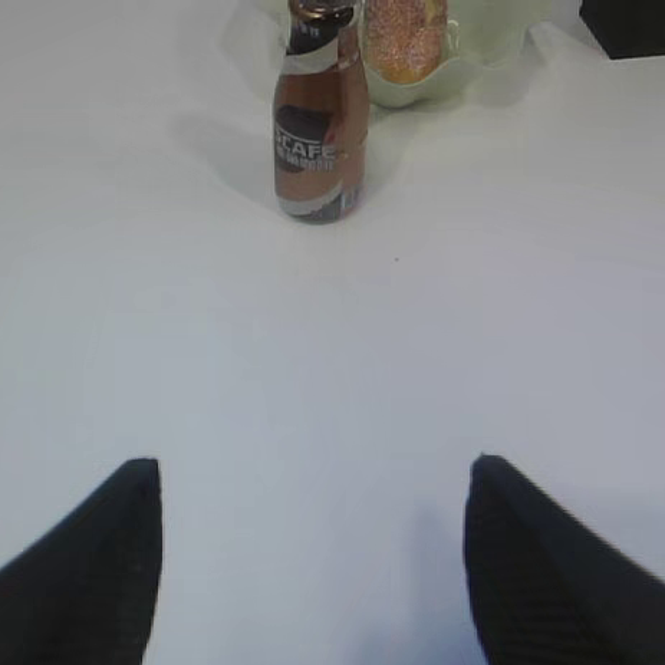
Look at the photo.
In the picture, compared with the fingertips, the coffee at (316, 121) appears higher.
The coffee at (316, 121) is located 12.3 in from the end effector's fingertips.
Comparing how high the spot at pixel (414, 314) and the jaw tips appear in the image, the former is higher.
